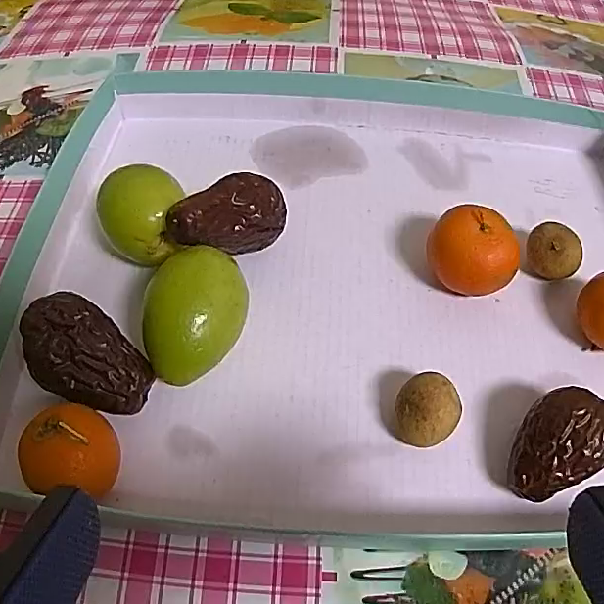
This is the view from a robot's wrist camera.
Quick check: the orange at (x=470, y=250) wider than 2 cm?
Yes
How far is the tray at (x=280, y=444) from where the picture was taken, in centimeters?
Its depth is about 21.5 cm.
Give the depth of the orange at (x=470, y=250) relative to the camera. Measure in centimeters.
The depth is 23.5 cm.
